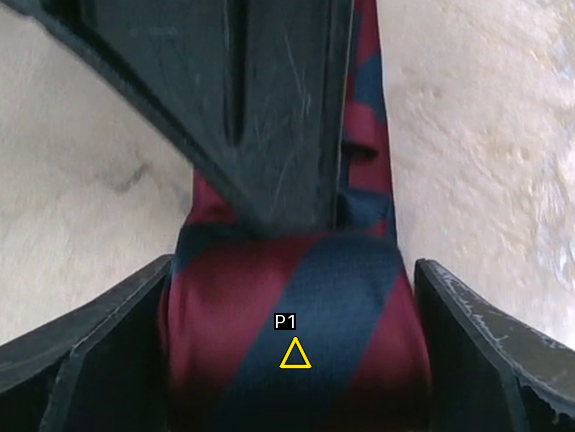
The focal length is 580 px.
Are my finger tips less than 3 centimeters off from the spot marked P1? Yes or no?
no
